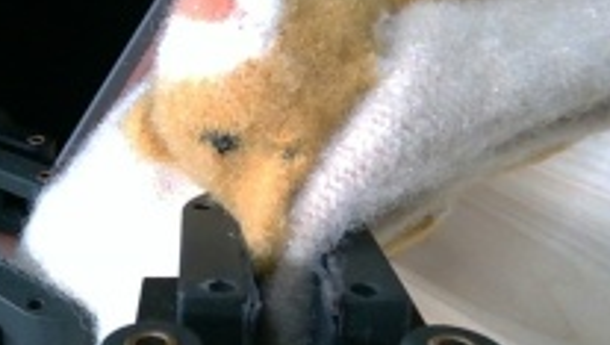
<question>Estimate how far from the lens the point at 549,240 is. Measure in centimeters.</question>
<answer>The depth is 28.3 cm.</answer>
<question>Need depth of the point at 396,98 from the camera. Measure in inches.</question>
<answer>Estimated at 3.7 in.</answer>
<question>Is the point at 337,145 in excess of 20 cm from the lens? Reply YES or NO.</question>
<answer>NO</answer>
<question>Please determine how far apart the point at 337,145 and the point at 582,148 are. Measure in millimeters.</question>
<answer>About 227 mm.</answer>
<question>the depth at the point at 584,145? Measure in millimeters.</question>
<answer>It's 293 mm away.</answer>
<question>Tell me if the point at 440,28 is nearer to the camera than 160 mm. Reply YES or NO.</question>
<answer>YES</answer>
